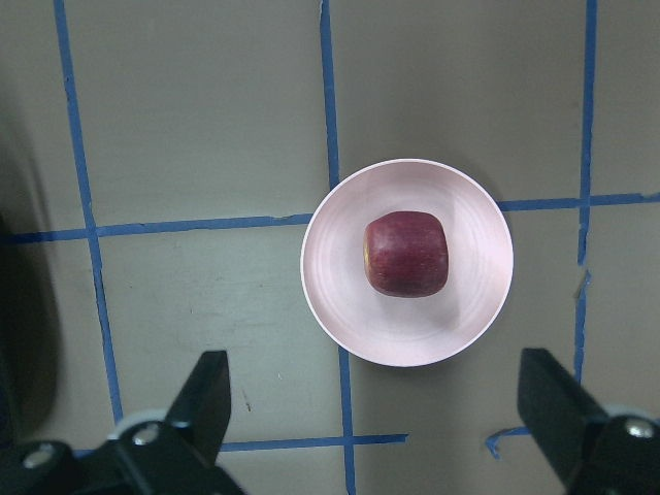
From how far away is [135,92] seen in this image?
1.472 ft

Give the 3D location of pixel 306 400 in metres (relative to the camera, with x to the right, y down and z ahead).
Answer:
(-0.033, 0.162, 0.504)

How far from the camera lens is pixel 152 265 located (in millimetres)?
478

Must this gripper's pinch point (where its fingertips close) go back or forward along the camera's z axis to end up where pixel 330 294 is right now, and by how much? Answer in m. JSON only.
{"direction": "forward", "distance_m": 0.312}

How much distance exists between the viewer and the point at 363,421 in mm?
507

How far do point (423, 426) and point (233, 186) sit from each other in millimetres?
316

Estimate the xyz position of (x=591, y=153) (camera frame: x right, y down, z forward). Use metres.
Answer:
(0.241, -0.088, 0.458)

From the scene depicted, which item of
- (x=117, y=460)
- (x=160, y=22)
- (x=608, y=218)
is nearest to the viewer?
(x=117, y=460)

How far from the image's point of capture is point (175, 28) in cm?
43.9

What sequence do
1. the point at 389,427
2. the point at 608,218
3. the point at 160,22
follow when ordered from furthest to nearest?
1. the point at 389,427
2. the point at 608,218
3. the point at 160,22

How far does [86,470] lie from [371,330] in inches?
15.42

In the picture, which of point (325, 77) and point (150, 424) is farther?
point (325, 77)

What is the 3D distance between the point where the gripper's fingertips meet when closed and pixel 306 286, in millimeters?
297

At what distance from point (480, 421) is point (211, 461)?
1.450 ft

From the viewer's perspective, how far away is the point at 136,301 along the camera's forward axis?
48.4 cm

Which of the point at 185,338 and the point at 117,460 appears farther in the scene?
the point at 185,338

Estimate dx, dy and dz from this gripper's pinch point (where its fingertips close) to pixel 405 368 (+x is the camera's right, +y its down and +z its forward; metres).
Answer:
(0.058, 0.088, 0.338)

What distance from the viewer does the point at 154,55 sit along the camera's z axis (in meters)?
0.443

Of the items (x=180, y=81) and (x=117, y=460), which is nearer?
(x=117, y=460)

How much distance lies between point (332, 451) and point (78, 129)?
1.347ft

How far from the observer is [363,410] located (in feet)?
1.659

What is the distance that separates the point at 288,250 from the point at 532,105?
0.882 ft

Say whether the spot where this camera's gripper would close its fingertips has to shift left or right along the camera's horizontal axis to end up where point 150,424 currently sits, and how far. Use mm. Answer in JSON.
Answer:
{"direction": "left", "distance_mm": 52}

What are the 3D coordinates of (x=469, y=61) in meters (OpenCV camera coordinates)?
(0.121, -0.170, 0.444)

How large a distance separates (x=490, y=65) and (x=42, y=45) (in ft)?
1.352

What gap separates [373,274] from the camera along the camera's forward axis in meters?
0.404

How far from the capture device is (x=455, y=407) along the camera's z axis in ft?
1.656
